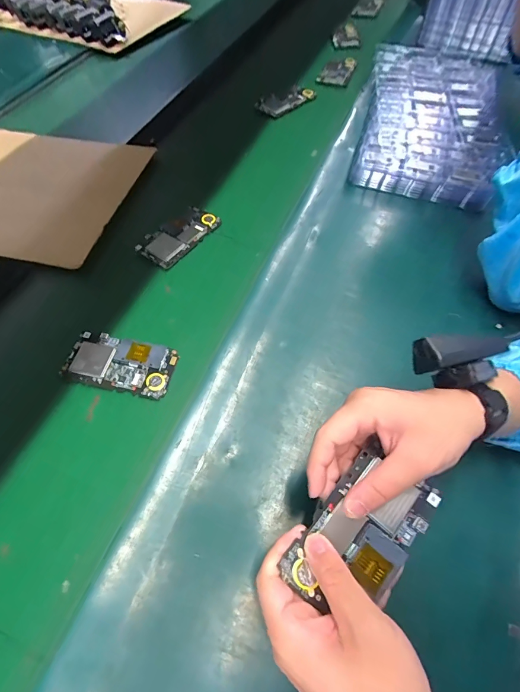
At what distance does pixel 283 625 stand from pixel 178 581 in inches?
4.52

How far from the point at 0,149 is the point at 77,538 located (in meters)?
0.704

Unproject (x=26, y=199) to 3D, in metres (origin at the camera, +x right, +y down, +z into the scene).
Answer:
(-0.356, -0.219, 0.533)

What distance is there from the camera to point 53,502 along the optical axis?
0.318 meters

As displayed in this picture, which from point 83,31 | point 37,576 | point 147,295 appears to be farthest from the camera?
point 83,31

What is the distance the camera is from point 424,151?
602 millimetres

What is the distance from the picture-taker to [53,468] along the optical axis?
341 mm

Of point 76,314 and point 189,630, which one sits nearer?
point 189,630

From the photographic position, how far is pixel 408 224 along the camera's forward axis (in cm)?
55.4

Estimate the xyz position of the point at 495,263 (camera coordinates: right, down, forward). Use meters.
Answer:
(0.273, -0.094, 0.438)

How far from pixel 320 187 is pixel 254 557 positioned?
521 mm

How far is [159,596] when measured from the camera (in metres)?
0.271

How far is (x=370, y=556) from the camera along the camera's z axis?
0.804 ft

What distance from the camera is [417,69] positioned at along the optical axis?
2.409ft

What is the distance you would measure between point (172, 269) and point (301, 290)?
17.9 centimetres

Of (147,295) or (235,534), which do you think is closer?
(235,534)

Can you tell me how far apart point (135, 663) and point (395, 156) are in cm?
70.1

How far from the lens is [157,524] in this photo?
30.0 cm

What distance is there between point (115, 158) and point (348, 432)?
0.570 m

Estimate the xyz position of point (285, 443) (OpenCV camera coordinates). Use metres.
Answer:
(0.025, 0.101, 0.354)

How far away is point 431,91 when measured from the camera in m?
0.696

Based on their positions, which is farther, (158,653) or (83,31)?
(83,31)

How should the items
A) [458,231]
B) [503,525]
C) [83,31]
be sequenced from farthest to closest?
[83,31]
[458,231]
[503,525]
